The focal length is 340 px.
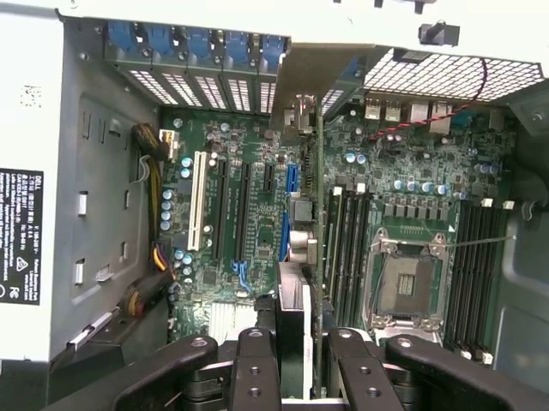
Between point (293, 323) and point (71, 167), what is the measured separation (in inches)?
5.36

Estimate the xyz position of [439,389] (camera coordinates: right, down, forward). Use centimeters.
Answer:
(4.6, 5.0, 9.2)

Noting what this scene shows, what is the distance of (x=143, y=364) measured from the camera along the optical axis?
89mm

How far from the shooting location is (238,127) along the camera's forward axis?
0.992 feet

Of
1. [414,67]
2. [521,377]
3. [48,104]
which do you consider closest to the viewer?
[48,104]

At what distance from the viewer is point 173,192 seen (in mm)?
301

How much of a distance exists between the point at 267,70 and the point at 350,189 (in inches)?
5.28

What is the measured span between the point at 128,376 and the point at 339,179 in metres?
0.25

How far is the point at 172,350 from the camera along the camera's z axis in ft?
0.32

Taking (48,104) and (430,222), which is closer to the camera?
(48,104)

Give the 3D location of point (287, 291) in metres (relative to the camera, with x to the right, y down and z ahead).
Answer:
(0.005, 0.031, 0.126)

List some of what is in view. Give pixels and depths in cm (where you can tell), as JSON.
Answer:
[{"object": "CPU socket", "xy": [411, 282], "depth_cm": 31.6}, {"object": "bracket", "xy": [314, 81]}, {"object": "gpu", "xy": [300, 317], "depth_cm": 11.7}]

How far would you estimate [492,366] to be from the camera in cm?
31.9

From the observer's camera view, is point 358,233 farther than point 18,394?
Yes

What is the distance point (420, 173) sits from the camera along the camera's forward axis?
31.1 cm

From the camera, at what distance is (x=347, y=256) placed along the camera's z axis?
1.017 feet

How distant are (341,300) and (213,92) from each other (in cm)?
21.1

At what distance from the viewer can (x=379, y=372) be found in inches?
3.31
